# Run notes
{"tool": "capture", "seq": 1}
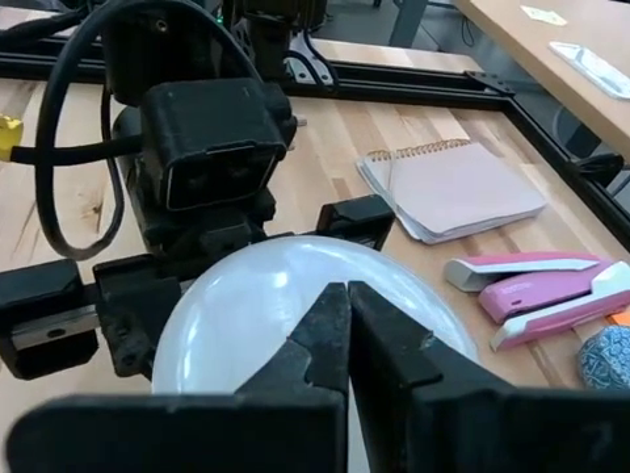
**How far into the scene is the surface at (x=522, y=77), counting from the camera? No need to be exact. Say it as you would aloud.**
Seventy centimetres.

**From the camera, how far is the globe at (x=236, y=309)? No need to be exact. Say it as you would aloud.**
Twelve centimetres.

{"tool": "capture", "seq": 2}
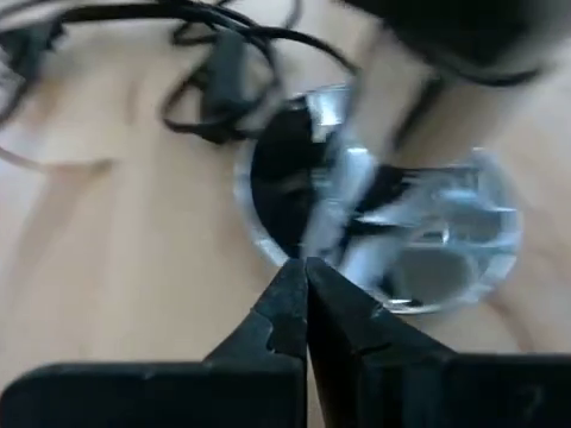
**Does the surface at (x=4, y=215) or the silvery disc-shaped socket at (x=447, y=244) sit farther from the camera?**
The surface at (x=4, y=215).

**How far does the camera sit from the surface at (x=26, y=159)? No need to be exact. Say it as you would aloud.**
Nineteen centimetres.

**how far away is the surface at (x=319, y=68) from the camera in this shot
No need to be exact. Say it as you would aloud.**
Twenty-three centimetres.

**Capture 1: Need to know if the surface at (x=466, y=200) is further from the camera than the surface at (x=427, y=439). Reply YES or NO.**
YES.

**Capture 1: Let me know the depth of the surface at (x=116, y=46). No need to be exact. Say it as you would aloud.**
Eighteen centimetres.

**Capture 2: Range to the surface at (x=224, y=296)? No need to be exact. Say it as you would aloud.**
Fourteen centimetres.

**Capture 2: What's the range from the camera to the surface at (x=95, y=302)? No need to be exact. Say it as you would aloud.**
Fourteen centimetres.

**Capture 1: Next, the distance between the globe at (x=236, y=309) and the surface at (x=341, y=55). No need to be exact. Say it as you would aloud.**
Fifty-nine centimetres.

